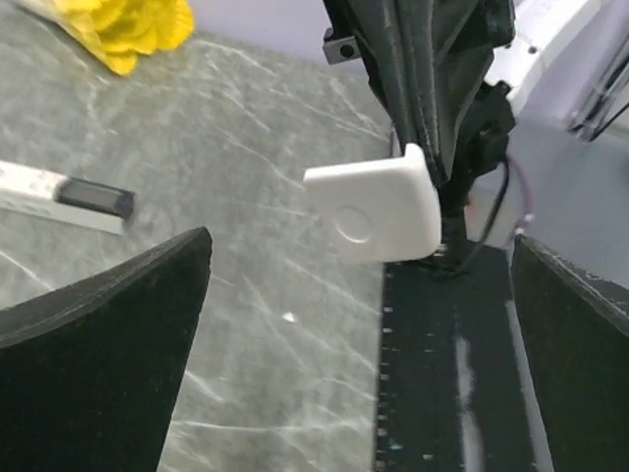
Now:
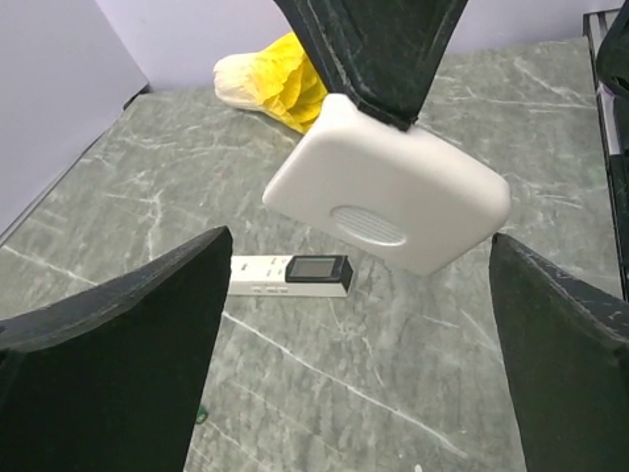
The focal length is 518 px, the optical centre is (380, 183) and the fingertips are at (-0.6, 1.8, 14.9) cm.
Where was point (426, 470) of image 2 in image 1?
[179, 410]
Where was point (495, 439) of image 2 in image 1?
[251, 388]
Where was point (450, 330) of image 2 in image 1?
[226, 287]
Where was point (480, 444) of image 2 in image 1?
[237, 392]
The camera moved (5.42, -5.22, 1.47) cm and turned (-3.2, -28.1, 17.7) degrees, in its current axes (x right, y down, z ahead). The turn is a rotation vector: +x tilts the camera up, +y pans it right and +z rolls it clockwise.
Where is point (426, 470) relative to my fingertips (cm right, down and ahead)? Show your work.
Same point in image 1: (179, 410)
Lens distortion: small
Without the rotation = (179, 410) rotated by (3.2, 28.1, -17.7) degrees = (509, 379)
Shift in y = 379 − 470 = -91 px
Pixels from centre = 379 − 183 = 196 px
Depth = (focal length × move down − pixels from centre × move ahead) / shift = (518 × (-5.22) − 196 × 1.47) / (-91) = (-2703.96 − 288.12) / (-91) = -2992.08 / (-91) = 32.9 cm
Right of the camera ≈ 2.9 cm
Down from the camera ≈ 18.4 cm
Offset = (right, down, depth) − fingertips = (2.9, 18.4, 32.9) − (-0.6, 1.8, 14.9) = (3.5, 16.6, 18.0) cm
Is that point where the fingertips would close? no
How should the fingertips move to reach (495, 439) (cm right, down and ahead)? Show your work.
Same point in image 1: (251, 388)
Lens distortion: small
Without the rotation = (251, 388) rotated by (3.2, 28.1, -17.7) degrees = (572, 350)
Shift in y = 350 − 439 = -89 px
Pixels from centre = 350 − 183 = 167 px
Depth = (focal length × move down − pixels from centre × move ahead) / shift = (518 × (-5.22) − 167 × 1.47) / (-89) = (-2703.96 − 245.49) / (-89) = -2949.45 / (-89) = 33.1 cm
Right of the camera ≈ 7.4 cm
Down from the camera ≈ 16.6 cm
Offset = (right, down, depth) − fingertips = (7.4, 16.6, 33.1) − (-0.6, 1.8, 14.9) = (8.0, 14.8, 18.2) cm
Is that point where the fingertips would close? no
